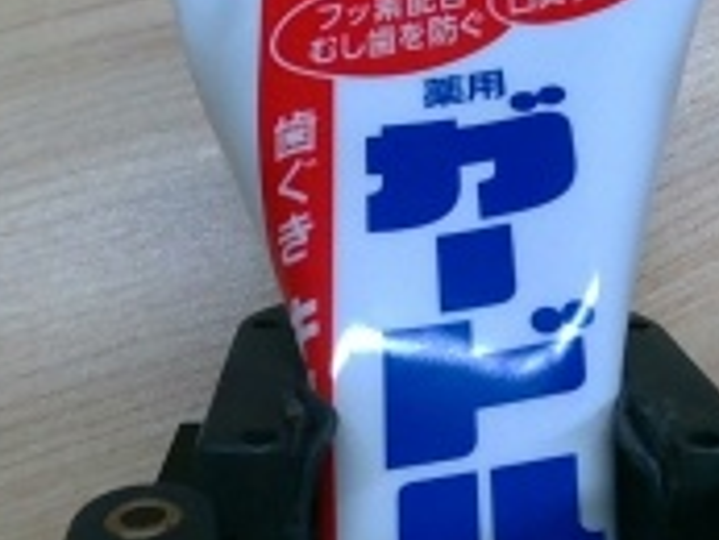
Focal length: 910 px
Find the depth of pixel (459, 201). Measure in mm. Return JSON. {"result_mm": 81}
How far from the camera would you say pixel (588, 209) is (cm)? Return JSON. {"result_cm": 8.1}
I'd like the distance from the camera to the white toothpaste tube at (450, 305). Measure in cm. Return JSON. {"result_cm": 8.1}
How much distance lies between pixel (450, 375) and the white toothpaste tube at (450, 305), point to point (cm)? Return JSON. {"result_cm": 0.6}
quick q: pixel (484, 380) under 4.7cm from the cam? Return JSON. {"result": false}
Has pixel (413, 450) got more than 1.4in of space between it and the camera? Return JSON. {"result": true}
